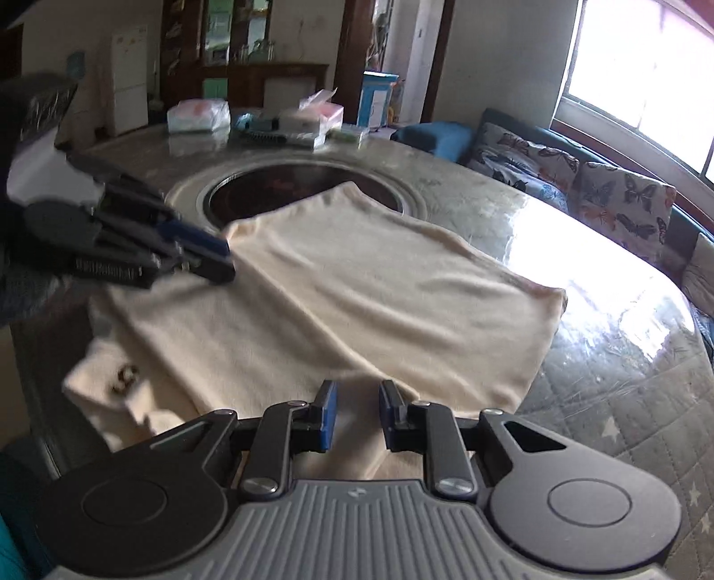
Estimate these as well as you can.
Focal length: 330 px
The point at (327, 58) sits 203.5 cm from the camera.
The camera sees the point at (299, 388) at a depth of 17.6 cm.
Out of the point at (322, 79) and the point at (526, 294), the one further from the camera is the point at (322, 79).
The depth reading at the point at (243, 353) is 18.8 cm.
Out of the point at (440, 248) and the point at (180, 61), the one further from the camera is the point at (180, 61).
